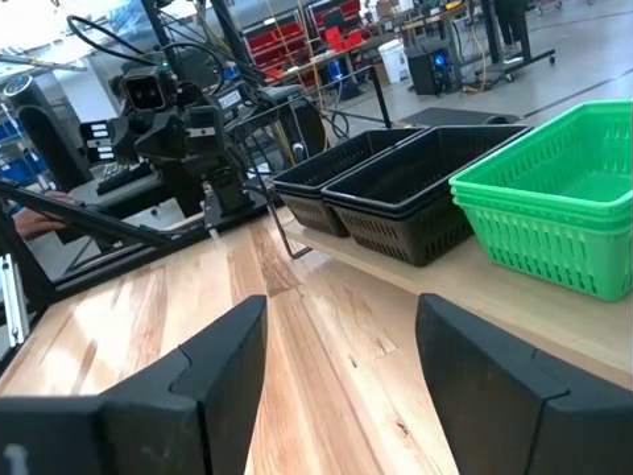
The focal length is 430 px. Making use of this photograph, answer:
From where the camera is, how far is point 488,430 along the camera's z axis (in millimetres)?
73

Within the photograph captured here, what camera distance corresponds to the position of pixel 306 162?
0.484 meters

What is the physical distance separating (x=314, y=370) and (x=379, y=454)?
9.7cm

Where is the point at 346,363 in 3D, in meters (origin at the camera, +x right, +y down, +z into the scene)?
(0.023, 0.101, 0.343)

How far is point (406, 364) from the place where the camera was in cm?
32.0

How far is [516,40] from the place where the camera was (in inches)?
137.26

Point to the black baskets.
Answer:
(397, 198)

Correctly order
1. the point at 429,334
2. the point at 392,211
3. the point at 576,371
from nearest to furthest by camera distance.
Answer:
the point at 576,371
the point at 429,334
the point at 392,211

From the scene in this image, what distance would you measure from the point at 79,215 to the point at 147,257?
0.131 meters

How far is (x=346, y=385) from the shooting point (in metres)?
0.321

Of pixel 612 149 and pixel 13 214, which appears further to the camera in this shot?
pixel 13 214

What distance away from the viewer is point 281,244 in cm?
58.9

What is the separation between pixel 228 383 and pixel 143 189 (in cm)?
116.4

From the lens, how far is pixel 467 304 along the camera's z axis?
0.965ft

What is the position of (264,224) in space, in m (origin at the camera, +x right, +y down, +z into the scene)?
(-0.084, -0.020, 0.682)

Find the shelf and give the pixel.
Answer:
(509, 323)

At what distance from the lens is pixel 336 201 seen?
37.1 cm

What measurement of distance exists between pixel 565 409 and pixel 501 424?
15mm

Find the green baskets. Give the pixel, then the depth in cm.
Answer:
[562, 198], 23.3 cm
